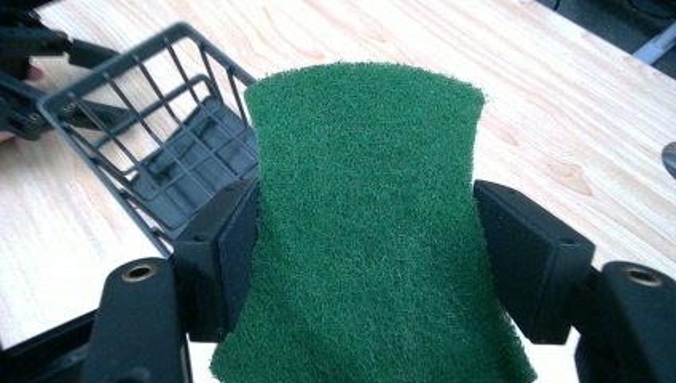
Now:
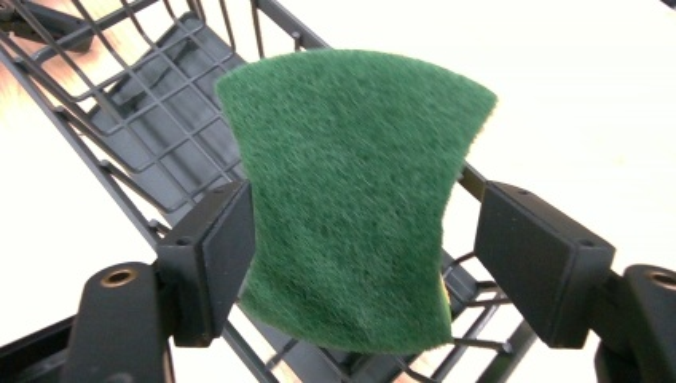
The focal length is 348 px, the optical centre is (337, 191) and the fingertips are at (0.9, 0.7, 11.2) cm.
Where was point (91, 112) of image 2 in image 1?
[133, 180]
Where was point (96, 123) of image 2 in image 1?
[139, 191]
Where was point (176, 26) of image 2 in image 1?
[199, 108]
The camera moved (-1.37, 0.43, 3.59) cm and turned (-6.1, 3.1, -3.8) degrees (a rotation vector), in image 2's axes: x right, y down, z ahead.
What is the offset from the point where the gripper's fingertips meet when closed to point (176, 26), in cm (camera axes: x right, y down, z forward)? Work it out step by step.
Same point in image 1: (199, 108)
Lens distortion: small
Corrected for the turn = (199, 108) rotated by (6.1, -3.1, 3.8) degrees = (179, 55)
Shift in y = 55 - 26 = 29 px
Pixels from centre = 55 - 191 = -136 px
Depth = (focal length · move down - pixels from centre · move ahead) / shift = (348 · 0.43 - (-136) · 3.59) / 29 = (149.64 - (-488.24)) / 29 = 637.88 / 29 = 22.0 cm
Right of the camera = (x - centre x) · depth / focal length = (176 - 337) · 22.0 / 348 = -10.2 cm
Down from the camera = (y - centre y) · depth / focal length = (26 - 191) · 22.0 / 348 = -10.4 cm
From the fingertips = (right, down, depth) - fingertips = (-10.2, -10.4, 22.0) - (0.9, 0.7, 11.2) = (-11.1, -11.1, 10.8) cm
Between the fingers? no
